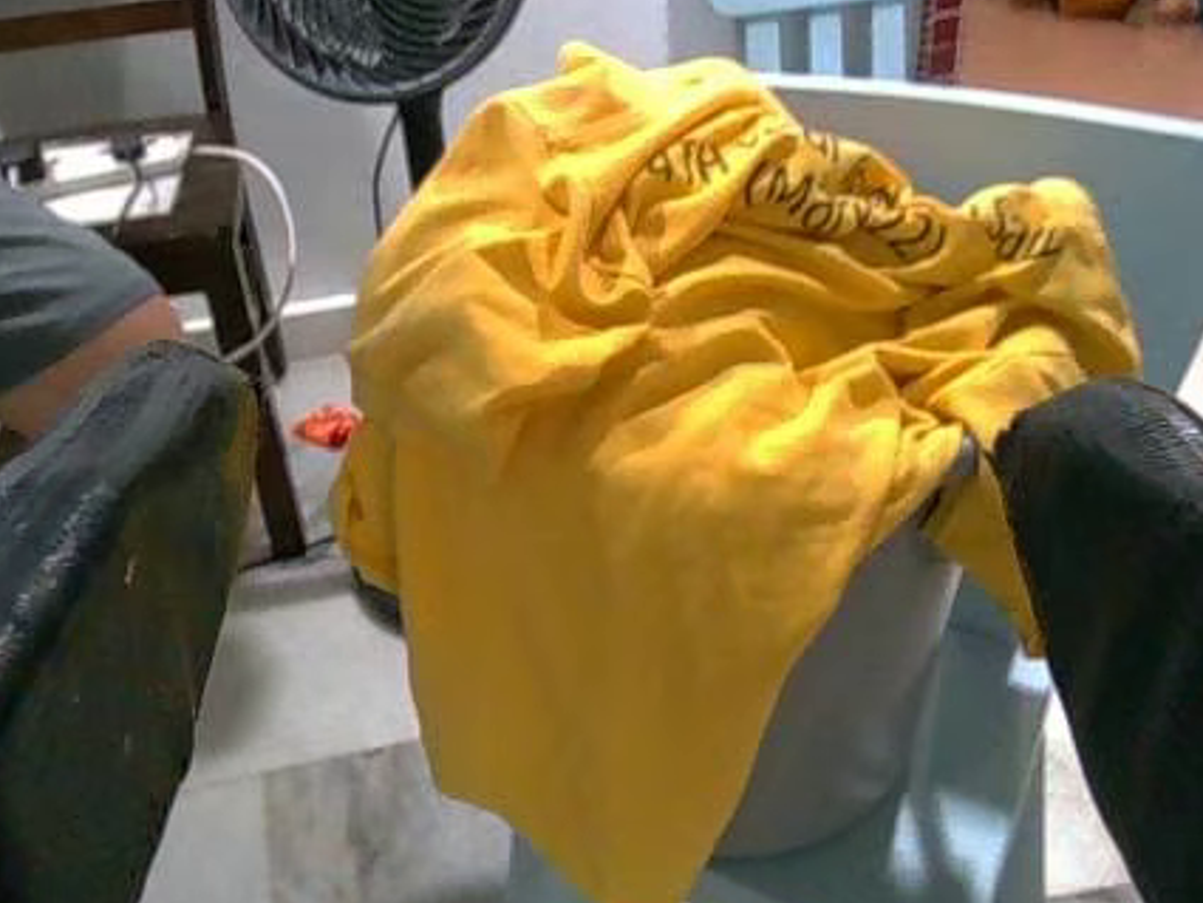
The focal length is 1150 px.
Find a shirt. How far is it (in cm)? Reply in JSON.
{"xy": [675, 443], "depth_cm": 47.0}
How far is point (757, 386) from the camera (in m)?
0.490
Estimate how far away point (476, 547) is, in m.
0.509
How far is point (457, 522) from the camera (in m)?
0.511
